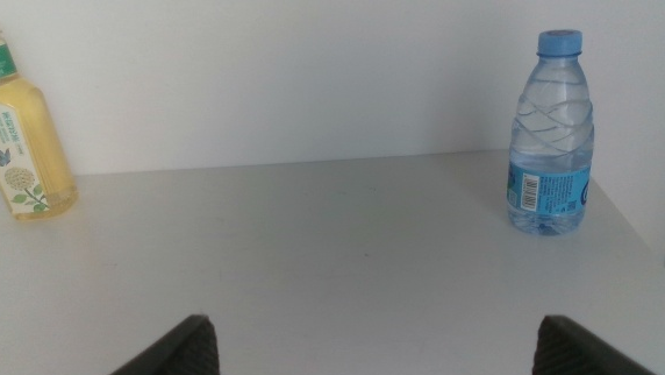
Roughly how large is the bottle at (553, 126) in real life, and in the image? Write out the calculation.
Physical span ≈ 16.4 cm
Opposite edges: (542, 234), (563, 30)
Span in the image = √((563 − 542)² + (234 − 30)²) = 205 px
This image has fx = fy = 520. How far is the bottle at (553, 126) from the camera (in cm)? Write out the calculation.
Distance from the camera = focal length × physical span ÷ span in the image = 520 × 16.4 ÷ 205 = 41.6 cm
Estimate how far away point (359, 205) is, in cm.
54.2
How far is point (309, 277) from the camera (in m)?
0.430
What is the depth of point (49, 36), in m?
0.584
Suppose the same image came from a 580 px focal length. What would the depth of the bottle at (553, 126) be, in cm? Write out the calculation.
Distance from the camera = focal length × physical span ÷ span in the image = 580 × 16.4 ÷ 205 = 46.4 cm
